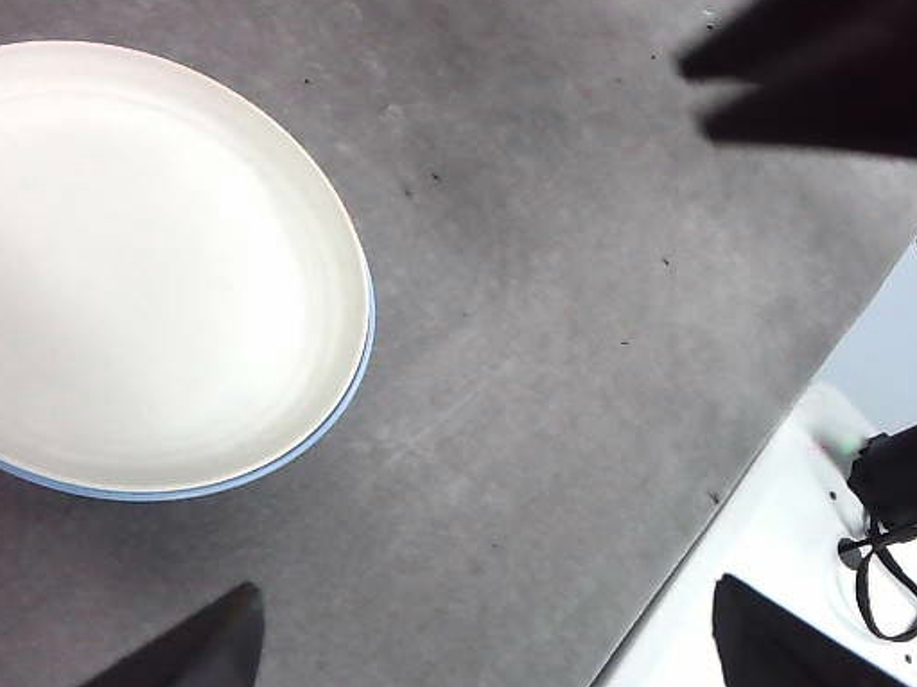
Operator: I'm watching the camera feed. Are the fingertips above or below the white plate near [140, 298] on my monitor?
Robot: Below
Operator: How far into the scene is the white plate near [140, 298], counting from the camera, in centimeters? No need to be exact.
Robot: 32 cm
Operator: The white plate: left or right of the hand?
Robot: Left
